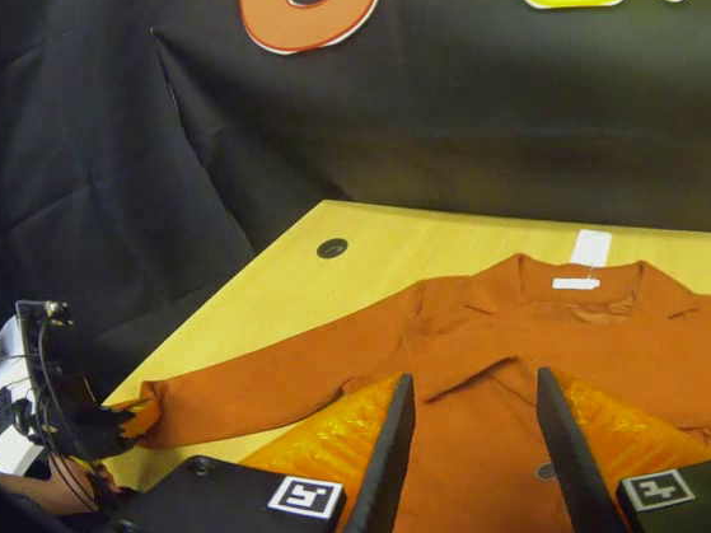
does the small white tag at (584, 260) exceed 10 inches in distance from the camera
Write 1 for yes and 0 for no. 1
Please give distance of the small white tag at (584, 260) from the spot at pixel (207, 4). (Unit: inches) Close to 30.7 inches.
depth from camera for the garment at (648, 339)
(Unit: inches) 12.9 inches or so.
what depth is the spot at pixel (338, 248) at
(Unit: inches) The camera is 27.8 inches from the spot at pixel (338, 248).
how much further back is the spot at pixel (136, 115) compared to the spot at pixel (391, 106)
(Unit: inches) By about 7.8 inches.
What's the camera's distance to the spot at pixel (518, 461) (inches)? It's 11.5 inches away.
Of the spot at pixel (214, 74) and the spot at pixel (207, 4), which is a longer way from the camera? The farther one is the spot at pixel (214, 74).
